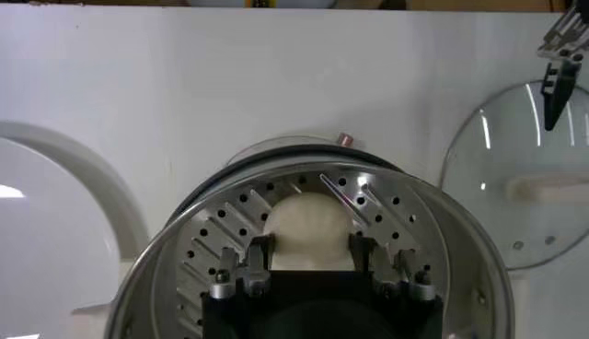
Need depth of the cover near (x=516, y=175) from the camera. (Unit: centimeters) Estimated at 43.5cm.
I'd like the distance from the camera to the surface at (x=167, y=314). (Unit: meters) Somewhere near 0.249m.
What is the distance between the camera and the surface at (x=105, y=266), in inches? 15.2in from the camera.
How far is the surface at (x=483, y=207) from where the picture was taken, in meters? That's 0.439m.
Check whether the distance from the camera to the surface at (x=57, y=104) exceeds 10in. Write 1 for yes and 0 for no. 1
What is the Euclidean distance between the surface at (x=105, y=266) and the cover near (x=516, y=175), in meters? About 0.582m, straight-line.
